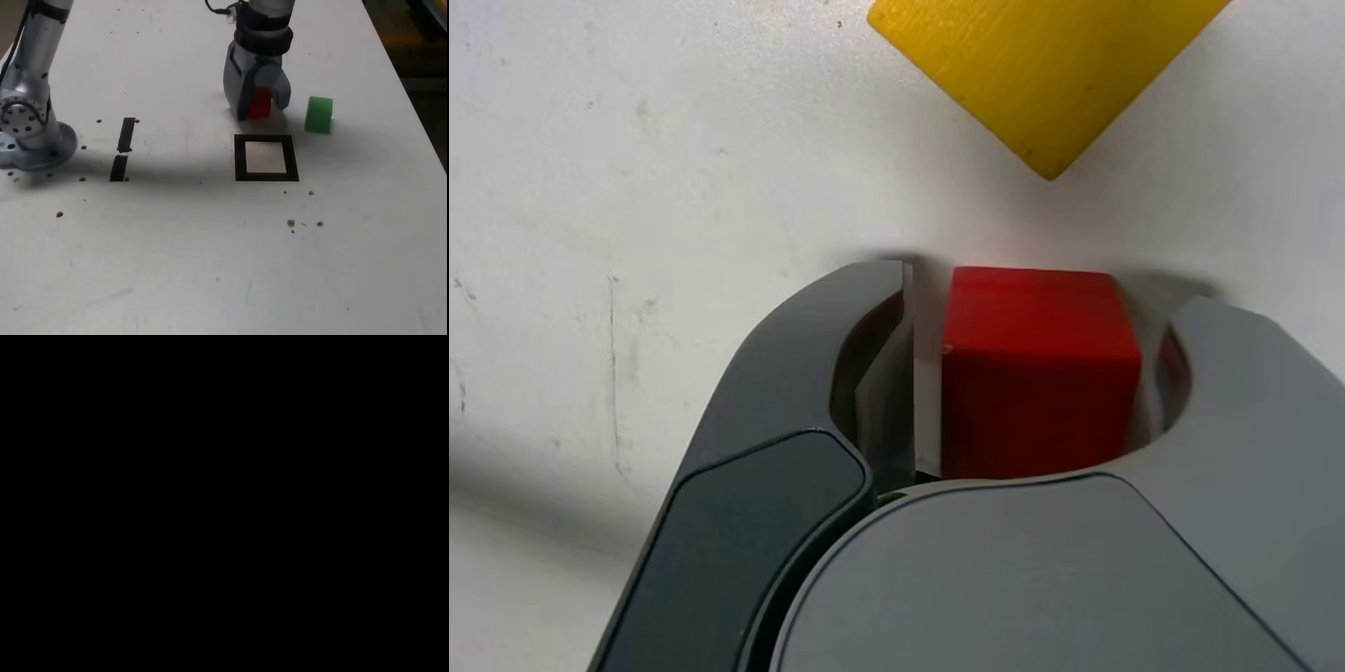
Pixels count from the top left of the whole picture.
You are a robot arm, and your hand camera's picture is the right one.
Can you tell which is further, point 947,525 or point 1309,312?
point 1309,312

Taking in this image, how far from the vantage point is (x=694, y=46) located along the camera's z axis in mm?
123

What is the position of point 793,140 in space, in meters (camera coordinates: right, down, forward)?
(-0.024, -0.047, 0.132)

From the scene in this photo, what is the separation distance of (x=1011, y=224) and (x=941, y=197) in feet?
0.061

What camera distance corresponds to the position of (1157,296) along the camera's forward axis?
0.138 m

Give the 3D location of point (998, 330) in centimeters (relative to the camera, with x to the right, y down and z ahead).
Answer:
(2.2, -0.1, 11.3)

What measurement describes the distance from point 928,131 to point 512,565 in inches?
11.02

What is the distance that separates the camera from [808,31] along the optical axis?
0.118 m

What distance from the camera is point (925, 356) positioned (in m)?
0.157

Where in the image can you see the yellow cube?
(1046,63)

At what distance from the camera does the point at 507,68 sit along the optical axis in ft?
0.435

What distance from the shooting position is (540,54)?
0.129m

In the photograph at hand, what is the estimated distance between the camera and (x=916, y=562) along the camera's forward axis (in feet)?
0.187

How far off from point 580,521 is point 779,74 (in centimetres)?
20.6

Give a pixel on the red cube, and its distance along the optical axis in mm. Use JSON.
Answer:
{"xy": [1041, 369], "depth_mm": 107}

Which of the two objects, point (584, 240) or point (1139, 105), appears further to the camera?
point (584, 240)

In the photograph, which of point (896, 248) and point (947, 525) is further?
point (896, 248)

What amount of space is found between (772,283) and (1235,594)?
0.129 metres

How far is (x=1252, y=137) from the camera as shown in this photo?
11.6 centimetres
